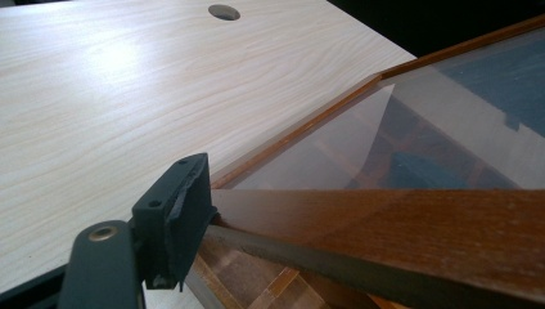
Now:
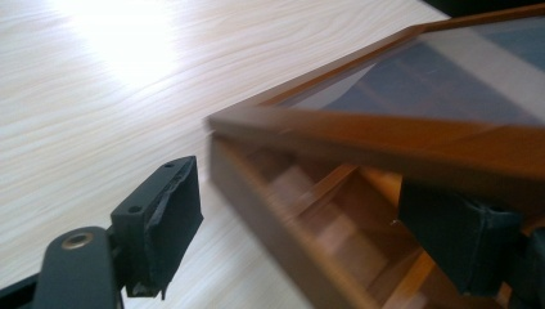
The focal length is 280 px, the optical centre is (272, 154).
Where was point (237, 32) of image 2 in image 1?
[204, 77]
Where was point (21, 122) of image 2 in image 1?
out of view
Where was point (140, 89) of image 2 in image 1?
[98, 145]
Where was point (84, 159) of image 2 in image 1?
[29, 230]
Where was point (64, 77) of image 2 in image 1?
[14, 135]
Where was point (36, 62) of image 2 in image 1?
out of view
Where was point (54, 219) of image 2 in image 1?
out of view
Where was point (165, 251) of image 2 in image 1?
on the gripper
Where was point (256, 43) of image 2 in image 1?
[223, 88]
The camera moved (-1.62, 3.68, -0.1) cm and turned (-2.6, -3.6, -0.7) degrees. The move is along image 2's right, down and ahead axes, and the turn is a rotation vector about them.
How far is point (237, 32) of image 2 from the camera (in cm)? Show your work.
Match in image 1: (204, 77)
Lens distortion: small
With the camera's turn undone = (204, 77) rotated by (2.6, 3.6, 0.7) degrees = (223, 64)
Disparity in y = 64 - 32 = 32 px
Pixels from centre = 64 - 154 = -90 px
Depth = (focal length · move down - pixels from centre · move ahead) / disparity = (280 · 3.68 - (-90) · (-0.1)) / 32 = (1030.4 - 9) / 32 = 1021.4 / 32 = 31.9 cm
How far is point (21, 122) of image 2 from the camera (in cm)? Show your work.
Match in image 1: out of view, so can't triangulate
Depth by eye ≈ 20.3 cm
